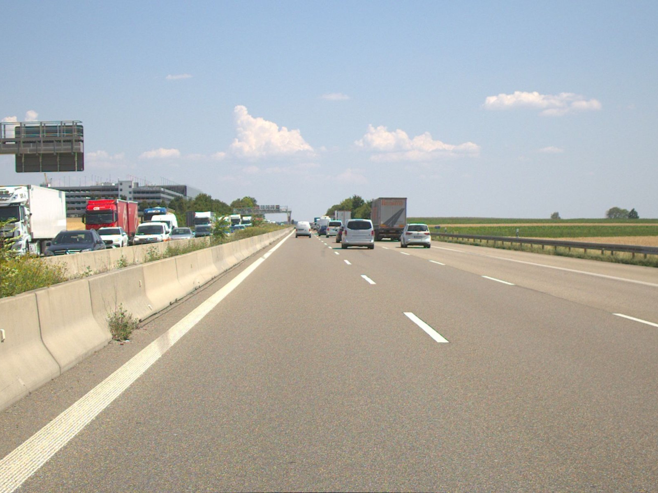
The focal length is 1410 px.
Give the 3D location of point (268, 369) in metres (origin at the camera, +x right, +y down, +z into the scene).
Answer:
(-0.62, 1.27, 14.58)

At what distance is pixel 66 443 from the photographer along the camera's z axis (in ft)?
31.8

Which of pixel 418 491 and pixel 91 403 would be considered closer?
pixel 418 491

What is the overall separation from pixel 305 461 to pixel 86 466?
4.52 ft

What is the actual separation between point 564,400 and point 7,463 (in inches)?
210

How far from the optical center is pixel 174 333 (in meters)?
19.1

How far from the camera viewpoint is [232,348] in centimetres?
1711

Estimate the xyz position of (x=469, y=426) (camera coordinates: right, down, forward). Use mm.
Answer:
(1058, 1353, 10661)

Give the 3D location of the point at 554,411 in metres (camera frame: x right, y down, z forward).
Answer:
(1.85, 1.34, 11.58)

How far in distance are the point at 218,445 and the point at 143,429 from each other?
907mm

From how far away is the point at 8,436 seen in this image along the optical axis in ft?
32.6

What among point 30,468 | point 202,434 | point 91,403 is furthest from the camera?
point 91,403

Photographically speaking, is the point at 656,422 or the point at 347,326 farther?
the point at 347,326

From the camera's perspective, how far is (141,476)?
8.46 meters

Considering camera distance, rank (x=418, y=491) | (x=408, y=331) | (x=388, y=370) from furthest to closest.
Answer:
(x=408, y=331) > (x=388, y=370) > (x=418, y=491)

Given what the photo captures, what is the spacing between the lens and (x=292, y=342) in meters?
17.9

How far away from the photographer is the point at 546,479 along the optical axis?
27.9 feet

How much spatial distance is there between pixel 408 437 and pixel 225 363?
18.1 ft

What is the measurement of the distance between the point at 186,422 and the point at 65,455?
64.9 inches

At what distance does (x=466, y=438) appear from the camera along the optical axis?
10.0m

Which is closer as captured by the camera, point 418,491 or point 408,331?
point 418,491

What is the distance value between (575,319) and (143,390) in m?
11.4

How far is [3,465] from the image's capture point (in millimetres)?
8904
